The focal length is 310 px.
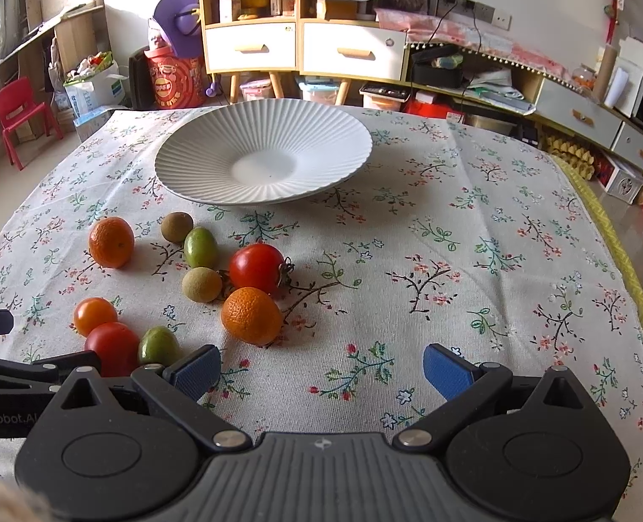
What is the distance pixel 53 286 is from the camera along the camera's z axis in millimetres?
206

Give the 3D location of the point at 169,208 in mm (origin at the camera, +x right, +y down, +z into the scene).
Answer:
(-143, -51, 269)

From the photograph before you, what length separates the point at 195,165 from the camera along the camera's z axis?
27.6cm

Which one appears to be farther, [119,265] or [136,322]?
[119,265]

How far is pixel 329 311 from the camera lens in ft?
0.650

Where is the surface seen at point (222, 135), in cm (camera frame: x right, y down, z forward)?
(-10.8, -13.9, 31.4)

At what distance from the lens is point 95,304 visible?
174 millimetres

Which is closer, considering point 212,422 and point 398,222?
point 212,422

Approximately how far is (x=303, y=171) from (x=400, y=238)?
0.110 meters

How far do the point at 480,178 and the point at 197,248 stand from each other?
0.294m

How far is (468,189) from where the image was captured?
0.290 metres

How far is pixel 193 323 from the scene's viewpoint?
0.638 feet

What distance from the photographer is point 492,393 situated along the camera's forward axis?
6.8 centimetres

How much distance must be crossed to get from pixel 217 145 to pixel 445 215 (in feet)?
0.784

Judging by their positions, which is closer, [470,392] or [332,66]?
[470,392]

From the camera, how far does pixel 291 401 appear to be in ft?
0.527

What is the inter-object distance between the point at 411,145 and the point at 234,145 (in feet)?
0.671

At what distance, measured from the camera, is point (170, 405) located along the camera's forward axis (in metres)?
0.063

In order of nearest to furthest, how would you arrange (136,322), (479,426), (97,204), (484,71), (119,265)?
(479,426), (136,322), (119,265), (97,204), (484,71)

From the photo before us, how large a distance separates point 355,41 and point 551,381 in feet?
3.711

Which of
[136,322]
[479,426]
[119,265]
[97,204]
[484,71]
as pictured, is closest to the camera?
[479,426]

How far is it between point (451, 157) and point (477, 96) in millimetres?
838

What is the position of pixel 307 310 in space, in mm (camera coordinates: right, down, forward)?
(-9, 31, 199)
